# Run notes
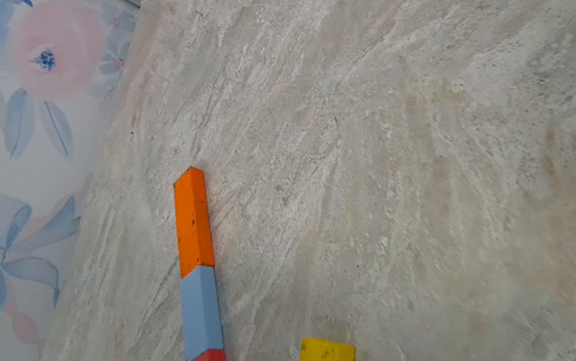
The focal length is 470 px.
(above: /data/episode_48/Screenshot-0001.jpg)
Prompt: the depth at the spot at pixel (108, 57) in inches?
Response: 28.0 inches

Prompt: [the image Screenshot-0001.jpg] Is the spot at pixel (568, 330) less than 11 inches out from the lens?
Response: yes

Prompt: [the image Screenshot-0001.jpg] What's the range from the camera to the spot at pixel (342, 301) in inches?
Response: 11.2 inches

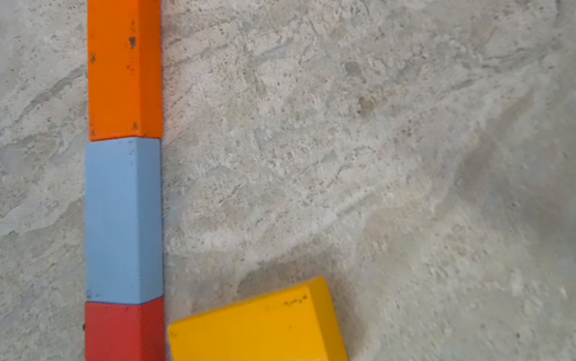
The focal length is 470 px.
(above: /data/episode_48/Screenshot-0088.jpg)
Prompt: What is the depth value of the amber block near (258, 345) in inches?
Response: 6.5 inches

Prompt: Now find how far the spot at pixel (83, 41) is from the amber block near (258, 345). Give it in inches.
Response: 5.9 inches

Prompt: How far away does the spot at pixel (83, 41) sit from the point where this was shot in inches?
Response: 8.6 inches

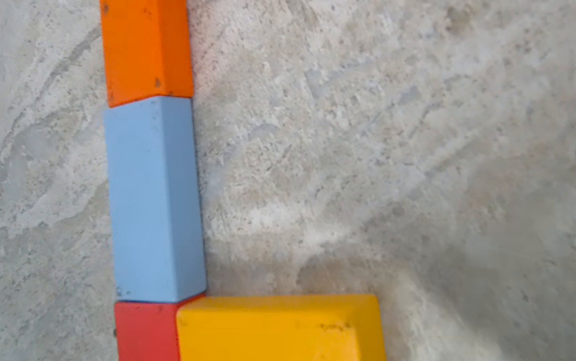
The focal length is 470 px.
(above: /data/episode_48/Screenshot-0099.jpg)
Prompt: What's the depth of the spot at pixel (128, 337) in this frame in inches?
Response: 6.3 inches

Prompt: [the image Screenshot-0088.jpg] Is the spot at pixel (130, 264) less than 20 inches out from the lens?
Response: yes

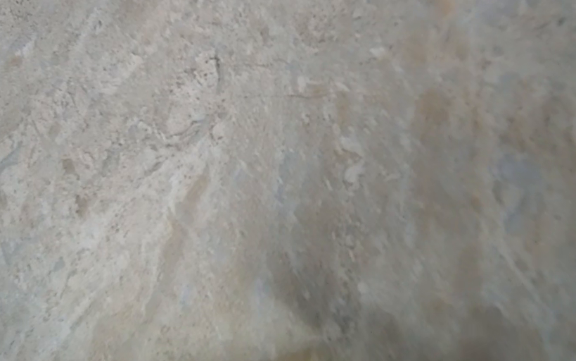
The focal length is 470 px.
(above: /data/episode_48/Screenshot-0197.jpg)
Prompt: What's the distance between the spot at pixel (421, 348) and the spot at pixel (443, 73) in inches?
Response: 2.2 inches

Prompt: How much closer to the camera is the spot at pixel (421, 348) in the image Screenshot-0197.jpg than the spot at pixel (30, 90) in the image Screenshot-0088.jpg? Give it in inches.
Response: 5.1 inches

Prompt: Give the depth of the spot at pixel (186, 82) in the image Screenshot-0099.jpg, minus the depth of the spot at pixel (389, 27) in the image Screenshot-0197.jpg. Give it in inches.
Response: 1.9 inches

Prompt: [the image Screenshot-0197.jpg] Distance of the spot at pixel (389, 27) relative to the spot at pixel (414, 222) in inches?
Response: 1.6 inches

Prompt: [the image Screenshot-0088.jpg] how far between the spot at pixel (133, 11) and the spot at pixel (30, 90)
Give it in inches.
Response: 3.2 inches

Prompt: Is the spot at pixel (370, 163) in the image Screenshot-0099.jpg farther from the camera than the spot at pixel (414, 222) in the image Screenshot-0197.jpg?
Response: yes

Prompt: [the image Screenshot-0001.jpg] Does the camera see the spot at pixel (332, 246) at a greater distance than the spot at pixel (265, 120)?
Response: no

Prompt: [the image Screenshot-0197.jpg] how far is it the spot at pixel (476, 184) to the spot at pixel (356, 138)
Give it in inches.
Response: 1.1 inches

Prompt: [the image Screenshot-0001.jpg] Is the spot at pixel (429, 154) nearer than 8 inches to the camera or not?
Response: no

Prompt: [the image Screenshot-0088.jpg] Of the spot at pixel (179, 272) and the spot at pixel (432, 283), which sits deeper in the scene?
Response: the spot at pixel (179, 272)

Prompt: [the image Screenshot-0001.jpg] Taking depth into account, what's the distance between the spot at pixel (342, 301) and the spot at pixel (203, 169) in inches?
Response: 7.9 inches

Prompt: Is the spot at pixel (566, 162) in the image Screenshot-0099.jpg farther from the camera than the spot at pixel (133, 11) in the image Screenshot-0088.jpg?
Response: no

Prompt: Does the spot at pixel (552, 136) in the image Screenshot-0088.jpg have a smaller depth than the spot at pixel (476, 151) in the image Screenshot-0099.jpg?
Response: no

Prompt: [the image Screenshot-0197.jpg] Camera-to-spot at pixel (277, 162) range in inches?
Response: 4.7 inches

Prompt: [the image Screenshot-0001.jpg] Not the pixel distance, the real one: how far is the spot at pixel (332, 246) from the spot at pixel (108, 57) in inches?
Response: 21.8 inches

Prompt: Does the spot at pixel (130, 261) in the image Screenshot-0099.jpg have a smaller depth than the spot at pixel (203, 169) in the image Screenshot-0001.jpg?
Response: yes

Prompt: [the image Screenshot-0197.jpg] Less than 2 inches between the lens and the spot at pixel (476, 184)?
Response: no

